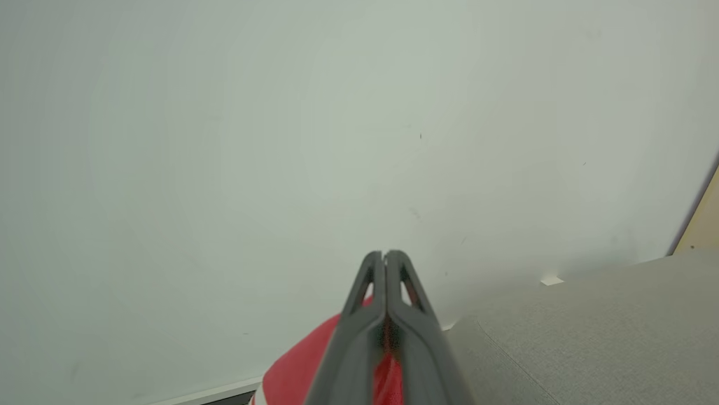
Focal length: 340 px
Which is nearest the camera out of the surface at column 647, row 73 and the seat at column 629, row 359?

the seat at column 629, row 359

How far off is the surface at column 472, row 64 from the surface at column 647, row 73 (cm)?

59.8 cm

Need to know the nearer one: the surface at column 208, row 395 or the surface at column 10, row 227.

the surface at column 10, row 227

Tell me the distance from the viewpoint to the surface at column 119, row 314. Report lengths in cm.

57.0 cm

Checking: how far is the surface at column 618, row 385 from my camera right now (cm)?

43.2 cm

